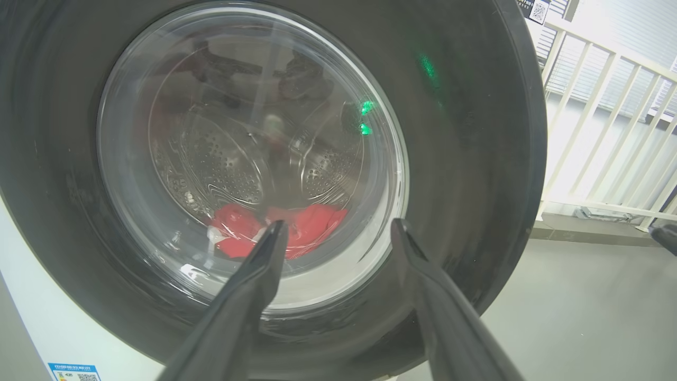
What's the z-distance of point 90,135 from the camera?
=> 250 millimetres
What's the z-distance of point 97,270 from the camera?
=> 279 millimetres
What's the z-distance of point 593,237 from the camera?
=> 1409 millimetres
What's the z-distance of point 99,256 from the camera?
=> 280 millimetres
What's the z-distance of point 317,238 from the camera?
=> 375 millimetres
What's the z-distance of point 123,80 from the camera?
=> 246 millimetres
